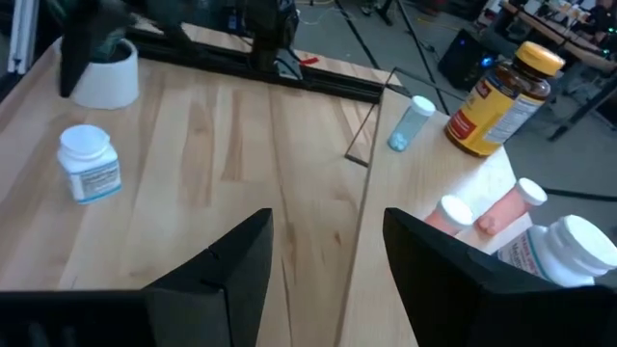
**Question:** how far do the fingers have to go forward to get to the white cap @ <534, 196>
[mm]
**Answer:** about 161 millimeters

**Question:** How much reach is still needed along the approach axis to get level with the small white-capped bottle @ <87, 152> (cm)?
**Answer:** about 20.9 centimeters

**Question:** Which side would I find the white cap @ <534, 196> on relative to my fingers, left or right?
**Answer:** right

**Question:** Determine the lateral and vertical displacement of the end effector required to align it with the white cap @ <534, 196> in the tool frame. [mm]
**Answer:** right: 197 millimeters; down: 65 millimeters

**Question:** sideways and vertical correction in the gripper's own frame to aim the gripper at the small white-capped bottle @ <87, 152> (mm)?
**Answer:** left: 235 millimeters; down: 40 millimeters

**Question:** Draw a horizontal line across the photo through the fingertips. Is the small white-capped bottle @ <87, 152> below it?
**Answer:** no

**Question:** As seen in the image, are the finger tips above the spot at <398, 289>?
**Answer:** yes

